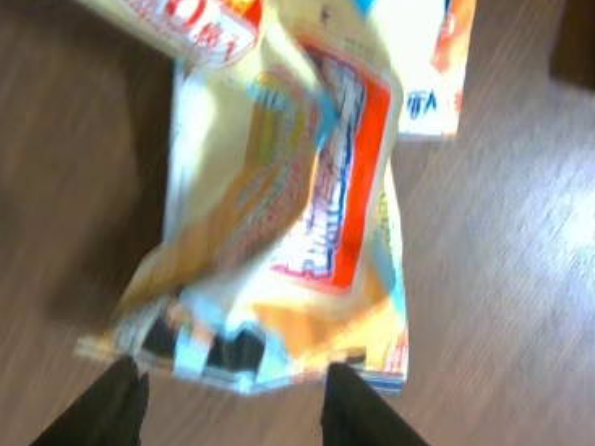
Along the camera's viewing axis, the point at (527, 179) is 237 mm out.
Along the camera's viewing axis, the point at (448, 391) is 249 mm out.
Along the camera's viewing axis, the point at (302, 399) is 242 mm out.
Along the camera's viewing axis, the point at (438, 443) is 253 mm out.
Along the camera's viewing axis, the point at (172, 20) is 129 mm out.
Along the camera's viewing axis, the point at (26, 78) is 205 mm out.
